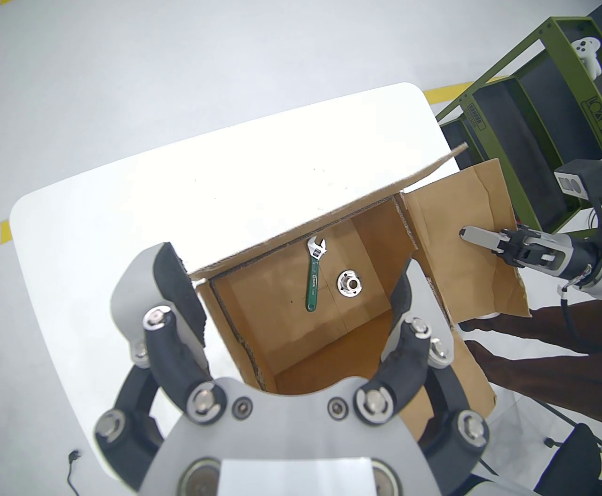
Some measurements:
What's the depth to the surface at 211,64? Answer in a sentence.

In camera coordinates, the surface at 211,64 has a depth of 1.198 metres.

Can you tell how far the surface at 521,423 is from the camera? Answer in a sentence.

The surface at 521,423 appears at a camera distance of 1.224 metres.

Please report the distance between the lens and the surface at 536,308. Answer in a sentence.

The surface at 536,308 lies at roughly 1.321 metres from the camera.

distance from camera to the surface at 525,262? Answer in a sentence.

The distance from the camera to the surface at 525,262 is 0.267 metres.

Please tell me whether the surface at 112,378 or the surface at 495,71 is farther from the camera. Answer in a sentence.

Between the surface at 112,378 and the surface at 495,71, the greater distance from the camera belongs to the surface at 495,71.

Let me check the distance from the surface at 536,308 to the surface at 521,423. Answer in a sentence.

The distance of the surface at 536,308 from the surface at 521,423 is about 0.733 metres.

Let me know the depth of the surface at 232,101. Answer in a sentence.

The z-distance from the camera to the surface at 232,101 is 1.180 metres.

